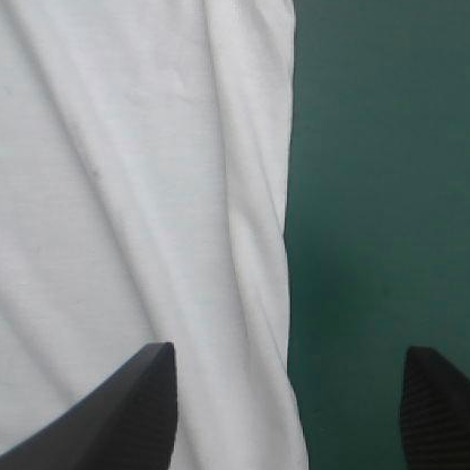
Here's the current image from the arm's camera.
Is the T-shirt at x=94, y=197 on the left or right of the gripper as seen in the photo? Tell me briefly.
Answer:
left
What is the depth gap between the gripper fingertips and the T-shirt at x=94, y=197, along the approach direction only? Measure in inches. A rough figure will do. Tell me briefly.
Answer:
About 7 inches, forward only.
